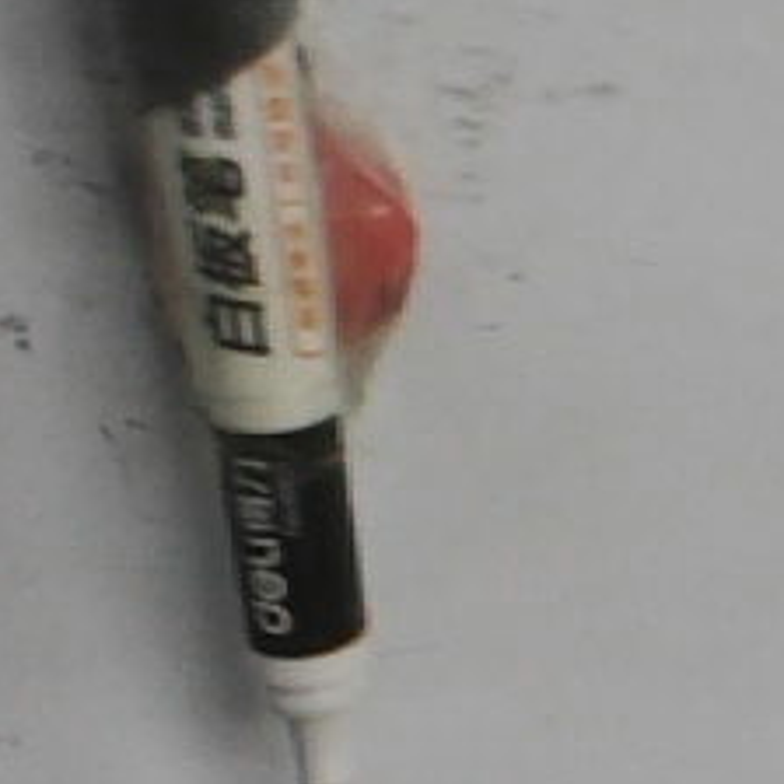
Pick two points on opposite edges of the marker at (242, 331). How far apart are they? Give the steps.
Real size ≈ 1.6 cm
Endpoints: (180, 338), (333, 321)
Size in the image = √((333 - 180)² + (338 - 321)²) = 154 px
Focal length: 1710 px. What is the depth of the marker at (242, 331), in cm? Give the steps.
Depth = focal length · real size / size in the image = 1710 · 1.6 / 154 = 17.8 cm
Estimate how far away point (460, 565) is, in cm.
23.5
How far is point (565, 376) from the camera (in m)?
0.224
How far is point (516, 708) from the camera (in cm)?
24.6
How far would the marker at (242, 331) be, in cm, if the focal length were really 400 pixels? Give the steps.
Depth = focal length · real size / size in the image = 400 · 1.6 / 154 = 4.2 cm
